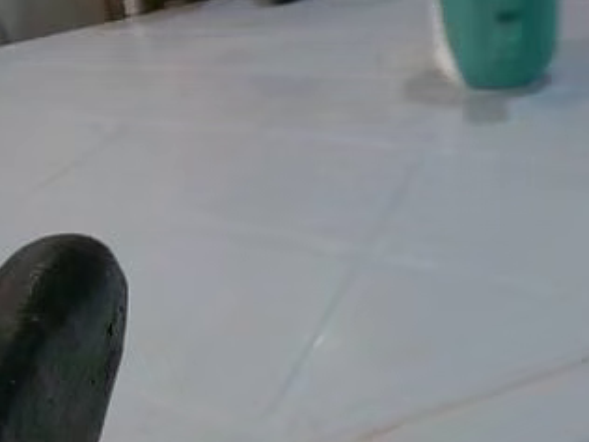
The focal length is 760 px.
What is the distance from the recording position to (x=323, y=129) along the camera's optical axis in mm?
458

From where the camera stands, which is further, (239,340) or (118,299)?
(239,340)

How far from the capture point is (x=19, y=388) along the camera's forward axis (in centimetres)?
6.8

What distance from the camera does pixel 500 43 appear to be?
1.423ft

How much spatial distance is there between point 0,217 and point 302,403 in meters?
0.25

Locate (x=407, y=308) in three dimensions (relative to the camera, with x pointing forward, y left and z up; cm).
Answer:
(28.3, -4.3, -3.3)

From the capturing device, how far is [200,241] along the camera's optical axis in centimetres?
35.6

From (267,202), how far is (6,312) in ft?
1.00

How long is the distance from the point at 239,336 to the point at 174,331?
0.092 feet

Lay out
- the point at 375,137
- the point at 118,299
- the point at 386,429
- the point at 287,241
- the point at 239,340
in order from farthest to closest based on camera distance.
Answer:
the point at 375,137 → the point at 287,241 → the point at 239,340 → the point at 386,429 → the point at 118,299

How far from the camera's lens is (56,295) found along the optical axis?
3.21 inches

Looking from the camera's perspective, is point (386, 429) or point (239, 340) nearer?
point (386, 429)

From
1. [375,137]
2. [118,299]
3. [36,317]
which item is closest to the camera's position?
[36,317]

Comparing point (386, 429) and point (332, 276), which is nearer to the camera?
point (386, 429)

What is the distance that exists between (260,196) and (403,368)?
0.518 feet

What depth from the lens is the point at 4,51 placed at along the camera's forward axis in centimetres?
80.4

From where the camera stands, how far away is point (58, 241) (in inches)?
3.65

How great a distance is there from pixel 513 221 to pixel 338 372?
0.395 feet

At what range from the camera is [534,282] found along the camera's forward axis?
0.939 feet

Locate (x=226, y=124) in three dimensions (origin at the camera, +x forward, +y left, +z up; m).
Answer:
(0.490, 0.044, 0.062)

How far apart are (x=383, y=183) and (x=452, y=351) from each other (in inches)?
5.51

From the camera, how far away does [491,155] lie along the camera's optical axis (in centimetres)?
39.2

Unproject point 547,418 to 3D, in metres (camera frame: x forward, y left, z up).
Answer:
(0.225, -0.077, -0.060)
